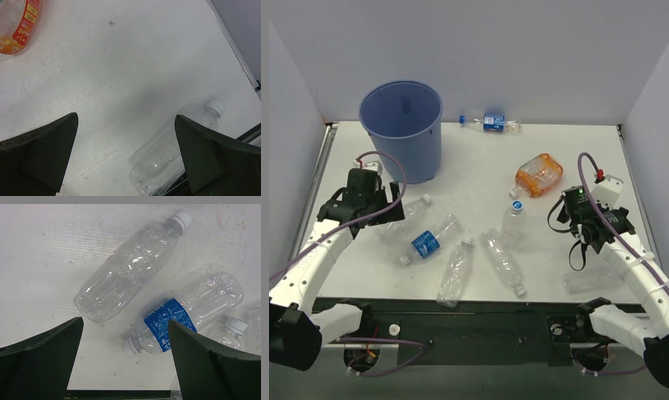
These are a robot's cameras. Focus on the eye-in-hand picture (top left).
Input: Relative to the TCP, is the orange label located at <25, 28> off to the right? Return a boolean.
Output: False
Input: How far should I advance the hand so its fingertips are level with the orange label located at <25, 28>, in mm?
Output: 169 millimetres.
